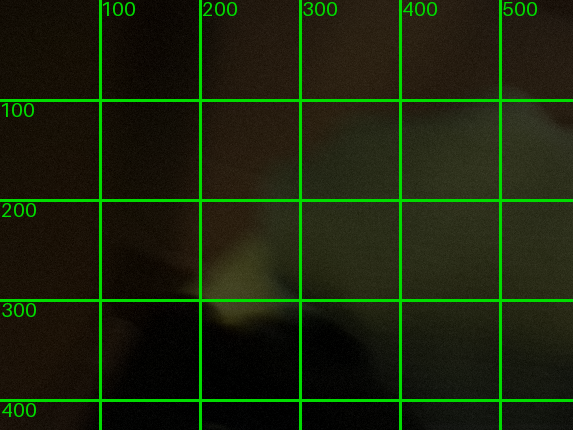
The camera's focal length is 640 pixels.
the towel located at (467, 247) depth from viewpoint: 5.0 inches
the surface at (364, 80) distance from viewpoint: 16.3 inches
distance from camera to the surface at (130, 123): 16.4 inches
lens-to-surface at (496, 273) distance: 4.9 inches
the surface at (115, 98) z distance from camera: 14.5 inches
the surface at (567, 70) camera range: 15.3 inches
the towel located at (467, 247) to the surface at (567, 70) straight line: 12.3 inches
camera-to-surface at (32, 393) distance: 14.3 inches
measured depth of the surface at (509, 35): 15.1 inches
